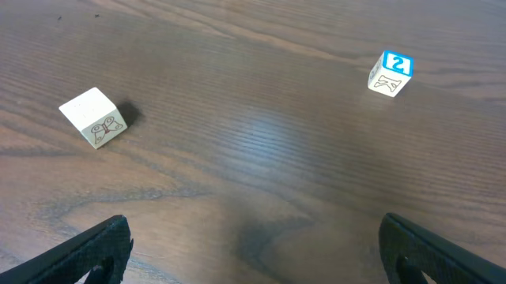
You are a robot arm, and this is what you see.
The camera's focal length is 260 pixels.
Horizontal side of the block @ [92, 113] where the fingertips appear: right
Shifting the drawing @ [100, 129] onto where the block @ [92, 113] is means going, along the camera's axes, 3 mm to the left, 12 mm up and 6 mm back.
